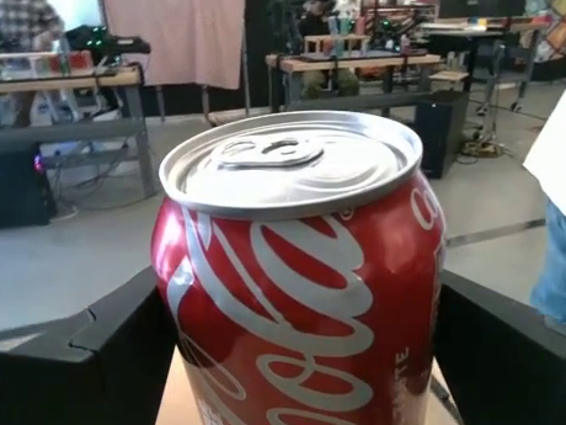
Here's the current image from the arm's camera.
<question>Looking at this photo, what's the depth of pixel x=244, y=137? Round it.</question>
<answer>approx. 0.1 meters</answer>
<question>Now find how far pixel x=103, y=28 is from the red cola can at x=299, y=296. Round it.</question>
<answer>approx. 3.2 meters</answer>
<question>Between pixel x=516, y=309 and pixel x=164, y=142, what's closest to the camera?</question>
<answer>pixel x=516, y=309</answer>
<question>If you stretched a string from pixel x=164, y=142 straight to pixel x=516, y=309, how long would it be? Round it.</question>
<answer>approx. 4.0 meters</answer>
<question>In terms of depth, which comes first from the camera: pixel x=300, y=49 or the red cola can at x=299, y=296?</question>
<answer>the red cola can at x=299, y=296</answer>
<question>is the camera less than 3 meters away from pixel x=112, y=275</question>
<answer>yes</answer>
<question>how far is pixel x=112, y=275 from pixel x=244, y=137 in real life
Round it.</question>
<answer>approx. 2.1 meters</answer>
